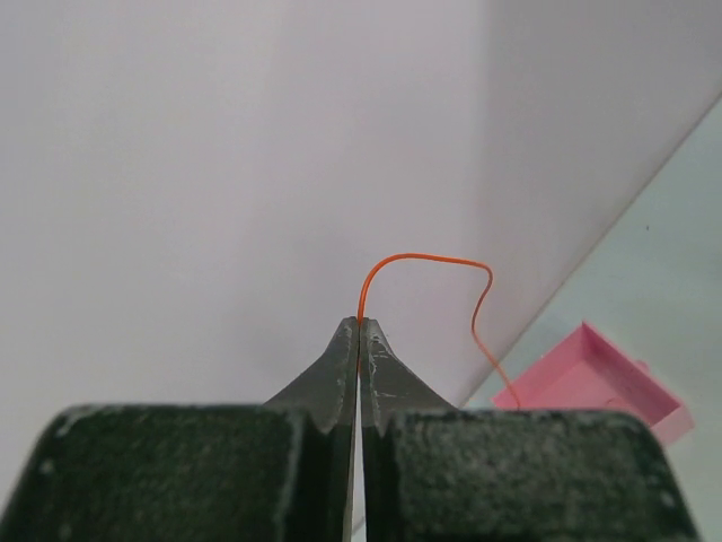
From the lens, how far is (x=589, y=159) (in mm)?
639

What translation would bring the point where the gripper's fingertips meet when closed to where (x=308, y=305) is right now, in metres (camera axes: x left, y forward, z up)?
(0.064, 0.366, -0.018)

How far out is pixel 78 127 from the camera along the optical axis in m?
0.352

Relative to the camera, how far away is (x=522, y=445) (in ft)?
0.107

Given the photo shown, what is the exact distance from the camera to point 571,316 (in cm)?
67.0

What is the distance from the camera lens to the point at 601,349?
0.594 metres

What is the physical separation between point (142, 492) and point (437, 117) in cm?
51.7

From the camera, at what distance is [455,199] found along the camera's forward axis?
55.4 cm

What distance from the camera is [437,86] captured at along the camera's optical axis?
0.486 metres

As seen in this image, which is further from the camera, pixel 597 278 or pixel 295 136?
pixel 597 278

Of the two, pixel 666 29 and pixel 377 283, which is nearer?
pixel 377 283

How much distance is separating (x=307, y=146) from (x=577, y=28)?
38.0 cm

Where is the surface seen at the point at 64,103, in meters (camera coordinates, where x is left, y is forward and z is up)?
(0.236, 0.343, 0.134)

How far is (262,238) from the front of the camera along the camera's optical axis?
459 mm

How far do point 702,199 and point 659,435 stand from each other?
0.368 m

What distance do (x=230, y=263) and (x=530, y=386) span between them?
43.6 cm

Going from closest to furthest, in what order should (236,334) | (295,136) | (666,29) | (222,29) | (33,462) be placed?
(33,462), (222,29), (295,136), (236,334), (666,29)

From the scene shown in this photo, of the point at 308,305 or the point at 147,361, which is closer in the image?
the point at 147,361

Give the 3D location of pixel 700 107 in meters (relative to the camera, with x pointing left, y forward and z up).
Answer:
(-0.546, 0.711, 0.271)

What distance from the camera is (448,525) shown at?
2.9cm

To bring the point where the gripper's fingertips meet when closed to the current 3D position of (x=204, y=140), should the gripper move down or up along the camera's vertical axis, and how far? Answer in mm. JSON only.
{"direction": "up", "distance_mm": 139}

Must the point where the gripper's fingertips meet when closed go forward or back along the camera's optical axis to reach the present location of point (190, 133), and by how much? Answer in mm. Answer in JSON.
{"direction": "forward", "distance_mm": 242}

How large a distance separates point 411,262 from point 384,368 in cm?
46.6

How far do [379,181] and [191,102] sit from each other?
209 millimetres

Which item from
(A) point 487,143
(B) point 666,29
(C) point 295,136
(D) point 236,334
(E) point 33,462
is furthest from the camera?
(B) point 666,29

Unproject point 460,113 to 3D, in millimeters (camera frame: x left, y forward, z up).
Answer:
(-112, 513, 188)

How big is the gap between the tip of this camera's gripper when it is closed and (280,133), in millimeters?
328
